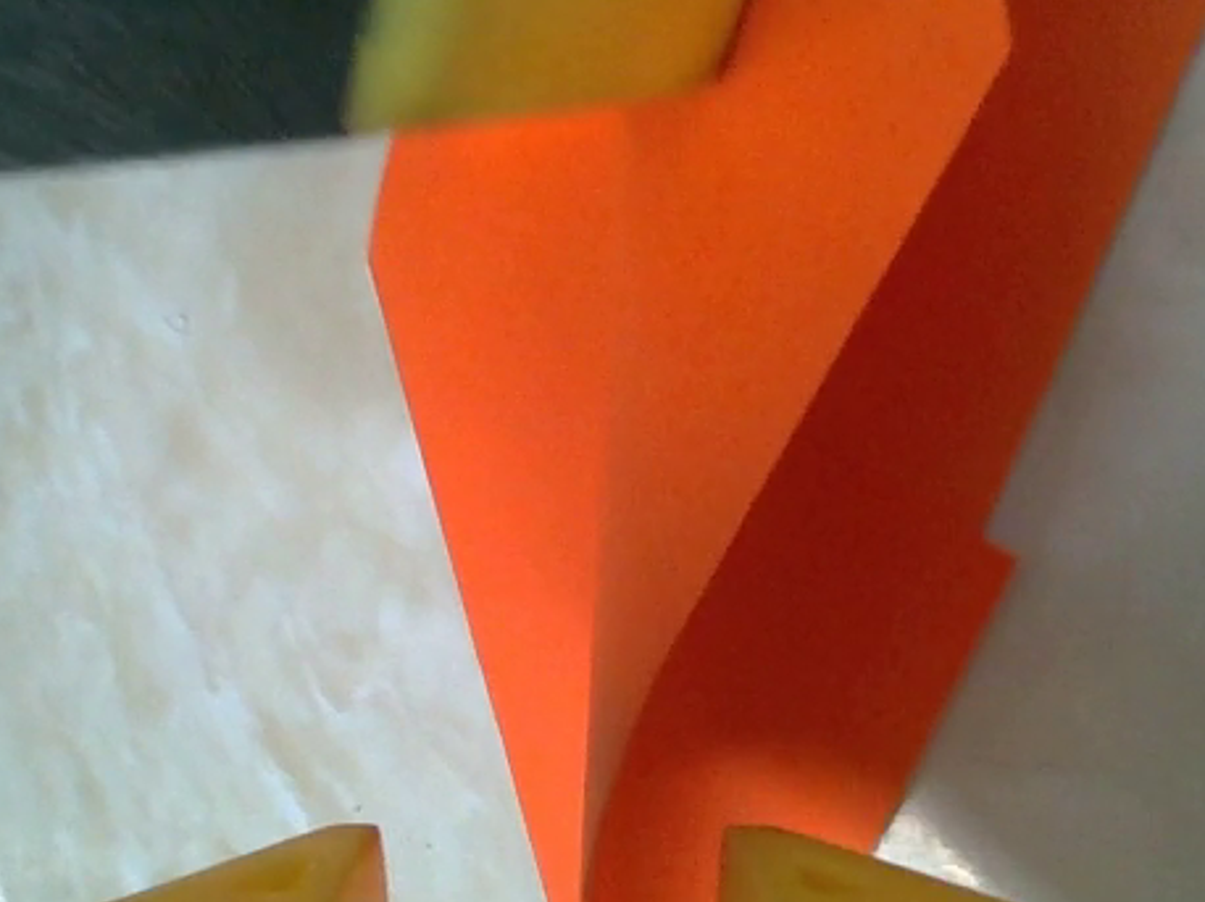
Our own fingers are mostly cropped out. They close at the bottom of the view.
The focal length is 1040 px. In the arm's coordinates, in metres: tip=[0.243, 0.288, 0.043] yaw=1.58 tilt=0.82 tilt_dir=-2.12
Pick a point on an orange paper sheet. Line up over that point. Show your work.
Orange paper sheet: at (574, 369)
Where the gripper would land: (715, 800)
Offset right in the image: about -0.024 m
Offset up in the image: about 0.047 m
Image right, in the arm's axes = (cos(yaw), sin(yaw)) = (cos(1.58), sin(1.58)) = (-0.009, 1.000)
Image up, in the arm's axes = (-sin(yaw), cos(yaw)) = (-1.000, -0.009)
Move = offset right * image right + offset up * image up = -0.024 * (-0.009, 1.000) + 0.047 * (-1.000, -0.009) = (-0.047, -0.024) m
New position = tip + move = (0.243, 0.288) + (-0.047, -0.024) = (0.196, 0.264) m
Length of the move = sqrt((-0.047)^2 + (-0.024)^2) = 0.053 m
Lined up before moving (within 0.02 m)? 0.053 >= 0.02, so no
